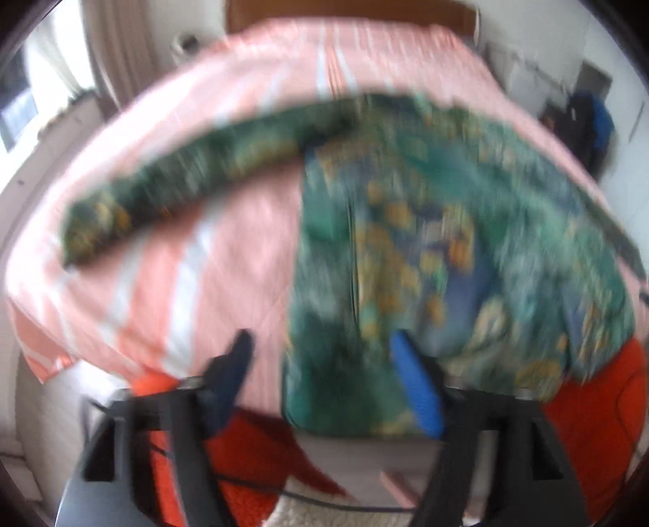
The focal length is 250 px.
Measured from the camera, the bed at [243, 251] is 24.2cm away.
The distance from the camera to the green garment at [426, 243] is 21.1cm.
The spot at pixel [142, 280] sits 21.5cm from the camera.
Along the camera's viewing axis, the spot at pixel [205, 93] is 50.4cm out.
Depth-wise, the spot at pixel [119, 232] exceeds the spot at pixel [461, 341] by 6.8cm.
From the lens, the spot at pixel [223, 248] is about 24.2cm away.
